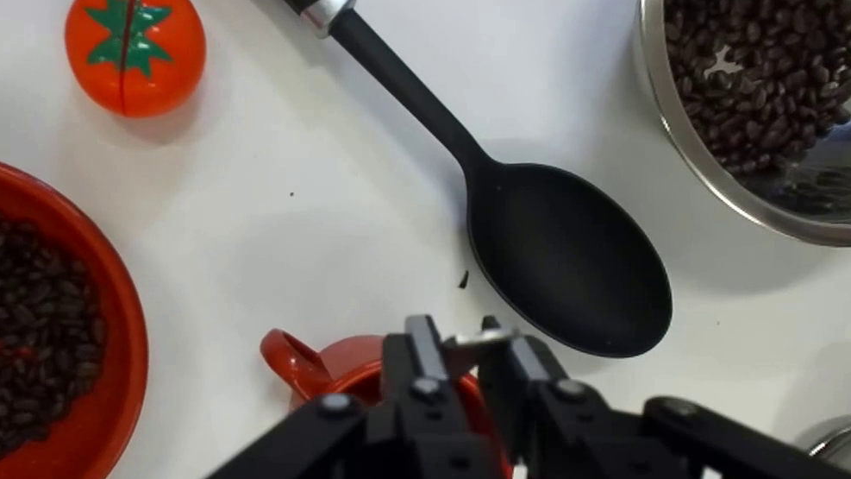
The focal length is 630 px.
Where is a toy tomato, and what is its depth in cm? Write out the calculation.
Location: (136, 44)
Edges: (66, 47), (205, 47)
Size in pixels = 205 − 66 = 139 px
Physical size ≈ 5.6 cm
Distance = focal length × physical size ÷ size in pixels = 630 × 5.6 ÷ 139 = 25.4 cm
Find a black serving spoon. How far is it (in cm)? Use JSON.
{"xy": [566, 253], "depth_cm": 29.9}
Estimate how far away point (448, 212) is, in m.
0.322
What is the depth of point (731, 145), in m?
0.318
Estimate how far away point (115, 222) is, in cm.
30.2
